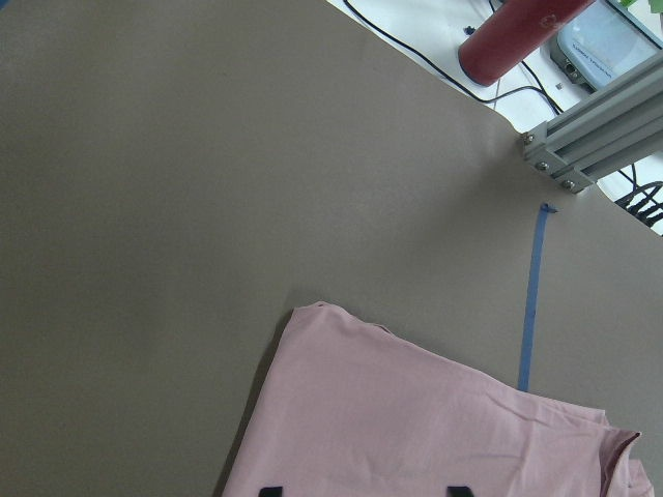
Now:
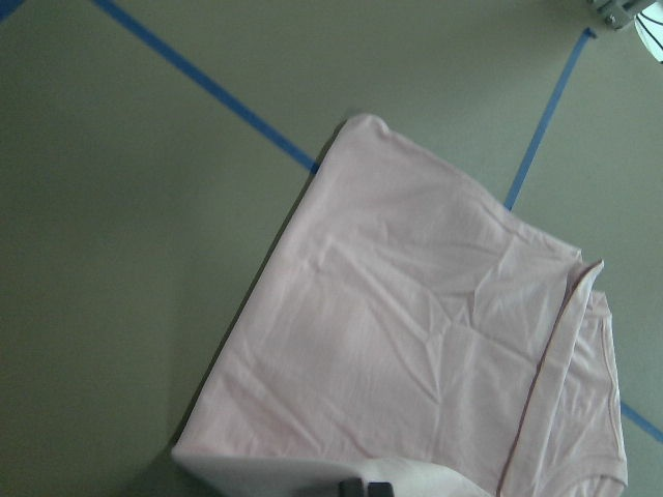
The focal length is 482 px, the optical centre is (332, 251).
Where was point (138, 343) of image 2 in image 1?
out of view
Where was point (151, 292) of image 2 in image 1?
out of view
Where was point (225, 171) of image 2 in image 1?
out of view
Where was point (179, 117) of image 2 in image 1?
out of view
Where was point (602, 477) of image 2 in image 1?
out of view
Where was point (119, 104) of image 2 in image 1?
out of view
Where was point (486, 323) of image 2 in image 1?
out of view
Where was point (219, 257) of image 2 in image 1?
out of view
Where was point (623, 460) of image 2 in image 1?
out of view
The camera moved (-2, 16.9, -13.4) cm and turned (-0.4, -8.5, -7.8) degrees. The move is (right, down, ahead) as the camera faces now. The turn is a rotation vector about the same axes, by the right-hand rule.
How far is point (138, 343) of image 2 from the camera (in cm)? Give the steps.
Same point in image 1: out of view, so can't triangulate
Estimated depth ≈ 30.2 cm
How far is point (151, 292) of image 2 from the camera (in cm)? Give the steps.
Same point in image 1: out of view, so can't triangulate
Estimated depth ≈ 31.3 cm
